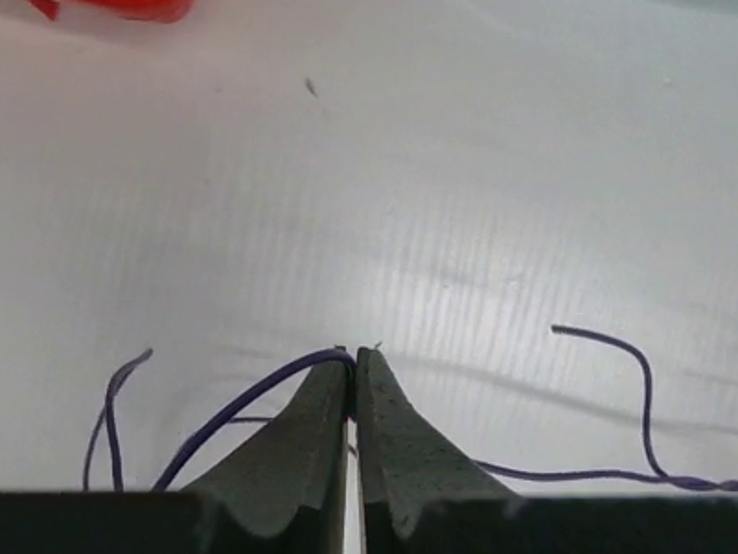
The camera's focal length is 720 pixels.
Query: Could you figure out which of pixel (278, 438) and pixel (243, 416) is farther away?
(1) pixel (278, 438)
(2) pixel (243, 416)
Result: (2) pixel (243, 416)
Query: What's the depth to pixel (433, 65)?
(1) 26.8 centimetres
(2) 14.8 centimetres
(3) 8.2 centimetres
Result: (1) 26.8 centimetres
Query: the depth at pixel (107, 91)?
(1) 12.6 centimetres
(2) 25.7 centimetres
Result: (2) 25.7 centimetres
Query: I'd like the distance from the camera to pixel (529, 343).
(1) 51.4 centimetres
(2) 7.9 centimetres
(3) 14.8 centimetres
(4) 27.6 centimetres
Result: (4) 27.6 centimetres
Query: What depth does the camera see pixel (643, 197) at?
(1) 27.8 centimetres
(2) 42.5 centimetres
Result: (1) 27.8 centimetres
